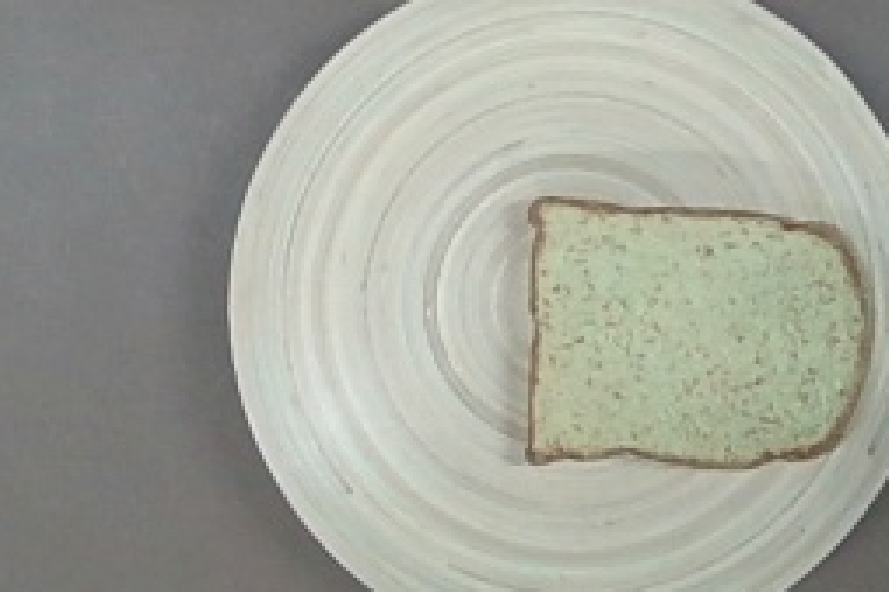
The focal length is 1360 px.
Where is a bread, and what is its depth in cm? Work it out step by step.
Location: (698, 338)
Edge pixels: (532, 328), (868, 342)
Size in pixels = √((868 - 532)² + (342 - 328)²) = 336 px
Physical size ≈ 14.3 cm
Depth = focal length × physical size / size in pixels = 1360 × 14.3 / 336 = 57.9 cm
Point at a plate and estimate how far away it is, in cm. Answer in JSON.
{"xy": [596, 78], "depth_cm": 59.7}
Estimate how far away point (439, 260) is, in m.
0.611
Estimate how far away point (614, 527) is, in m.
0.599
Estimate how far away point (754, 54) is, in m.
0.584
